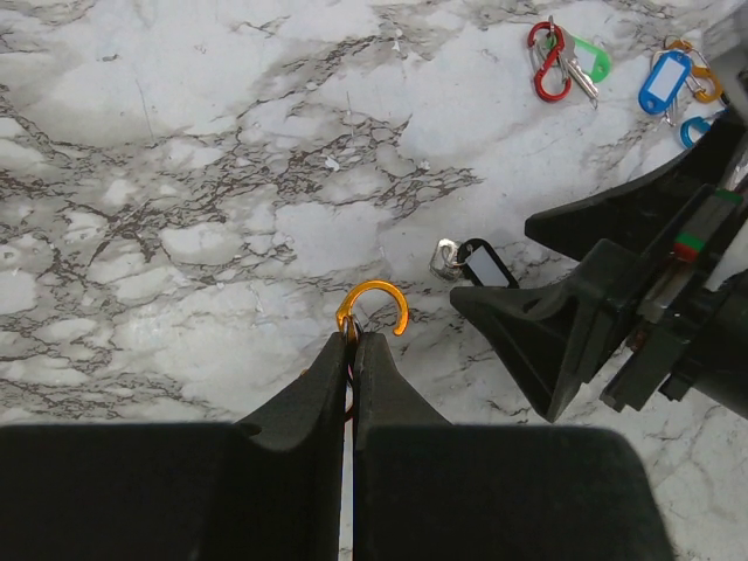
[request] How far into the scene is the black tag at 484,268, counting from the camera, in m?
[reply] 0.273 m
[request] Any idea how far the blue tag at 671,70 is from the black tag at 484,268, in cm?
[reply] 20.1 cm
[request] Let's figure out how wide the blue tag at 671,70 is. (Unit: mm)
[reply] 23 mm
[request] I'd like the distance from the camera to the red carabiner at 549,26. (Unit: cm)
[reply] 29.3 cm
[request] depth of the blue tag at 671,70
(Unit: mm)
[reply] 314 mm
